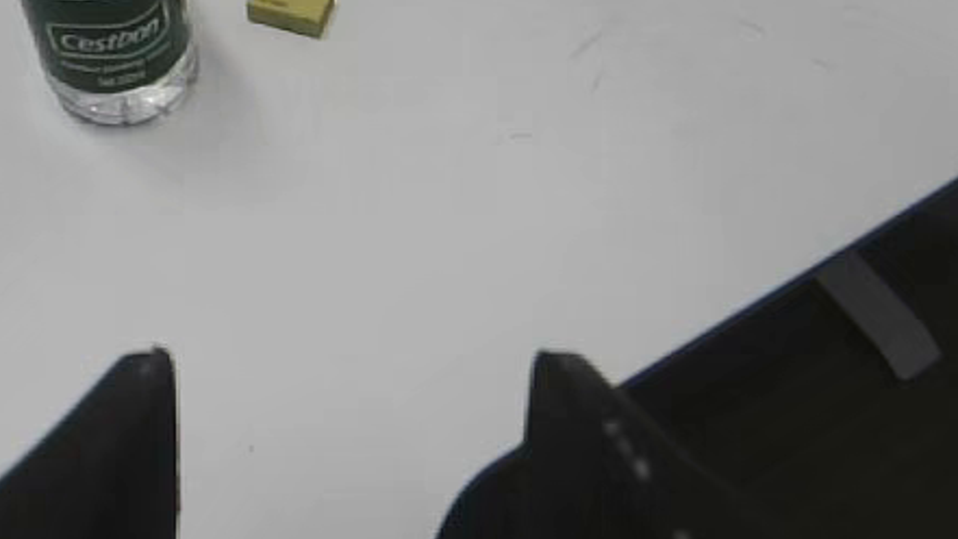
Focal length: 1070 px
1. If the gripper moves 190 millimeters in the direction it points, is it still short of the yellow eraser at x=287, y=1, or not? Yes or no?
yes
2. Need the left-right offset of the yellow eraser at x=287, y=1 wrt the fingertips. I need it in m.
0.020 meters left
